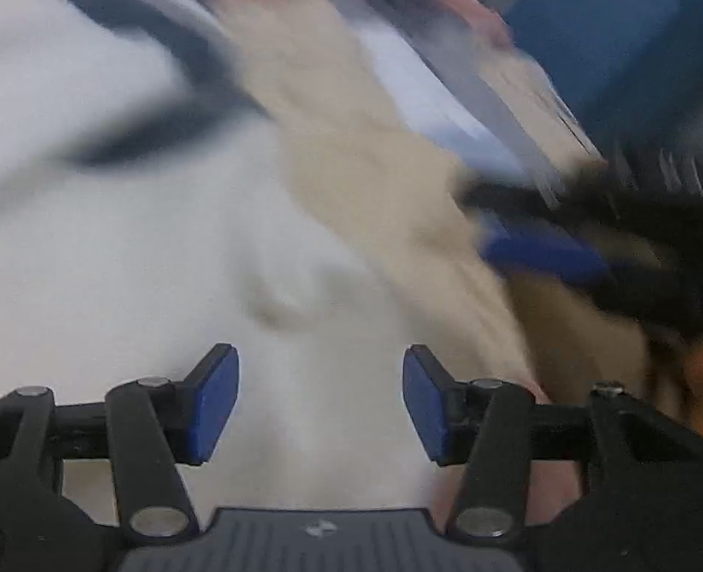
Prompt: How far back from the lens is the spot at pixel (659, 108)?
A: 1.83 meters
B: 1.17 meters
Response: A

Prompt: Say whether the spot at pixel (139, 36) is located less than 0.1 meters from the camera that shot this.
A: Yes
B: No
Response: B

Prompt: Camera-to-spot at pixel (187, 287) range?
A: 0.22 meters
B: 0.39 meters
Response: A

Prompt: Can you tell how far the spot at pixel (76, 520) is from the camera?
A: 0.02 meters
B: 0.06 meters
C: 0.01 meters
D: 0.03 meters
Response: B

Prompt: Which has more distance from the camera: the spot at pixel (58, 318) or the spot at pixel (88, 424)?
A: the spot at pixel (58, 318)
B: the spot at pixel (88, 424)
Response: A

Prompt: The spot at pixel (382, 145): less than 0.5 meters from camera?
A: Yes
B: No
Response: A

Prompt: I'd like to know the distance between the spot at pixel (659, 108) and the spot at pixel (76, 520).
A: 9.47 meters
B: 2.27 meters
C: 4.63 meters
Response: B

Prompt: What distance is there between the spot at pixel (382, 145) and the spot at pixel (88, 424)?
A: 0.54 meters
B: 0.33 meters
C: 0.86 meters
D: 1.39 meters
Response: B

